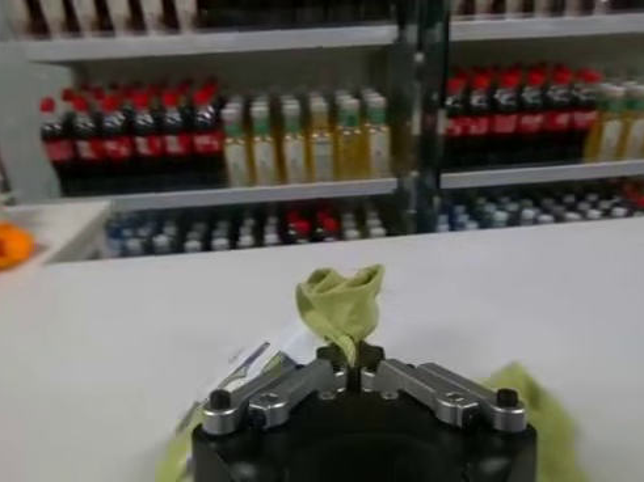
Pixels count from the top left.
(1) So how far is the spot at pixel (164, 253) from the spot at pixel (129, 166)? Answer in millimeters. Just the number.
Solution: 236
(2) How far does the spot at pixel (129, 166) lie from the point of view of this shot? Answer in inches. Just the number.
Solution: 42.0
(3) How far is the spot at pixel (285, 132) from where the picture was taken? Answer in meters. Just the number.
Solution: 1.073
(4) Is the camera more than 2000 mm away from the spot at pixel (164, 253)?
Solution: No
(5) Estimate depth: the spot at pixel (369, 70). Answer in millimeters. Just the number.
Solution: 1280
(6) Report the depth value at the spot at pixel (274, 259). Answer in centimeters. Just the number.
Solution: 59.2
